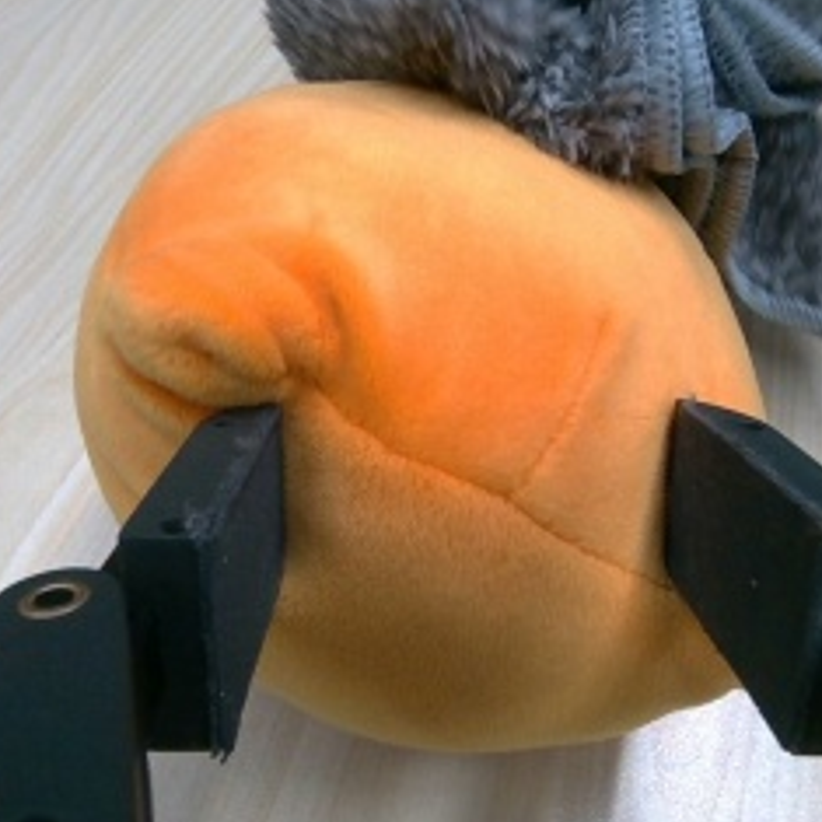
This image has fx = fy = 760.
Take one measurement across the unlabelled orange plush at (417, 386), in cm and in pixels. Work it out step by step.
Physical size ≈ 9.6 cm
Edges: (385, 738), (443, 104)
Size in pixels = √((443 − 385)² + (738 − 104)²) = 637 px
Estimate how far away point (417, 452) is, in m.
0.091
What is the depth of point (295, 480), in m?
0.094
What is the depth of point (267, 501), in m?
0.086
